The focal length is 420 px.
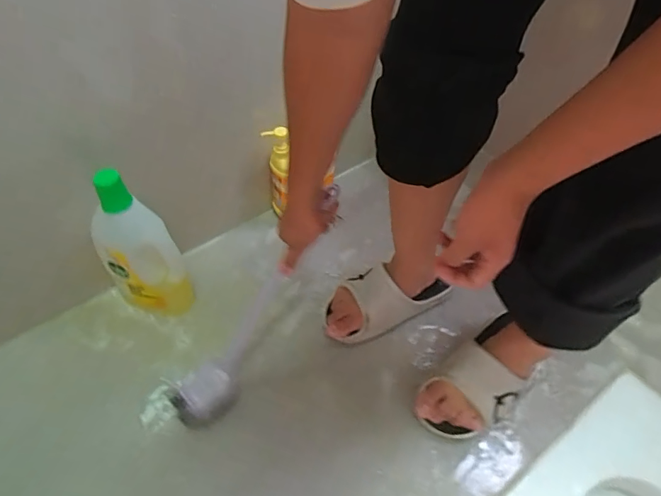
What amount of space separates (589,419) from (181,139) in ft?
2.812

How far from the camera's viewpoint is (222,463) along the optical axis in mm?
722

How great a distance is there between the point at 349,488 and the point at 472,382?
26.2cm

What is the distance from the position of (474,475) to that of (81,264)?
2.637ft

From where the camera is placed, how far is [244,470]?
2.358 ft

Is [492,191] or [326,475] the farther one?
[326,475]

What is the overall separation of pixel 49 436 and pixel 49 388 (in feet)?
0.274

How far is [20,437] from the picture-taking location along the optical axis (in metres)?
0.655

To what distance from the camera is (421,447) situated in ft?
2.353

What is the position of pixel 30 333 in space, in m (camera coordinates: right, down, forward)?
(-0.576, 0.164, 0.753)

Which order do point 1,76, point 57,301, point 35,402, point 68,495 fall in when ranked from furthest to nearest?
1. point 57,301
2. point 35,402
3. point 68,495
4. point 1,76

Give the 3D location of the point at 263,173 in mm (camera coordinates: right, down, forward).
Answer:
(-161, -175, 967)

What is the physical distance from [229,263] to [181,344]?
192 millimetres

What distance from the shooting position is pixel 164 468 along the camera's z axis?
697 mm

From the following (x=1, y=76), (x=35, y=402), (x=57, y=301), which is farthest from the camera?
(x=57, y=301)

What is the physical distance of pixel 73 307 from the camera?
2.639 ft

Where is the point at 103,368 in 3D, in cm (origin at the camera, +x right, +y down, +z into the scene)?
(-42.3, 22.4, 74.5)

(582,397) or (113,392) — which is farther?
(582,397)

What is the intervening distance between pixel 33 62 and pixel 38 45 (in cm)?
1.7

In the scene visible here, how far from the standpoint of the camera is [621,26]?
471mm

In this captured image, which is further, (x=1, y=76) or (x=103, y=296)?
(x=103, y=296)

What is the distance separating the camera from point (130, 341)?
78.3 centimetres

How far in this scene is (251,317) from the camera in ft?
2.704
